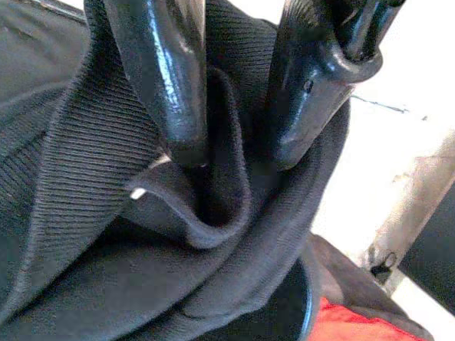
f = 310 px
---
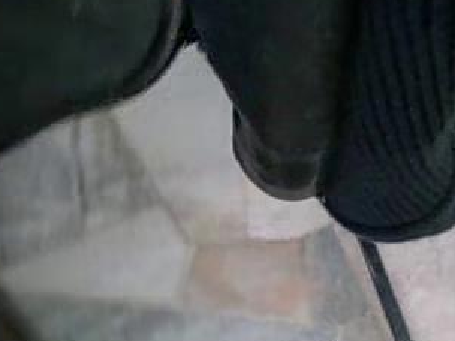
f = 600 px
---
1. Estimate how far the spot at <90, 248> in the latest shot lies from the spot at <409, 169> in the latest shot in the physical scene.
About 775 mm apart.
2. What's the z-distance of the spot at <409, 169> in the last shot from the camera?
Looks like 67 mm.
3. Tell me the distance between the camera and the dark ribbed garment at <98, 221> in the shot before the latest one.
It's about 83 mm away.
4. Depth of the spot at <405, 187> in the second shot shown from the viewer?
About 70 mm.
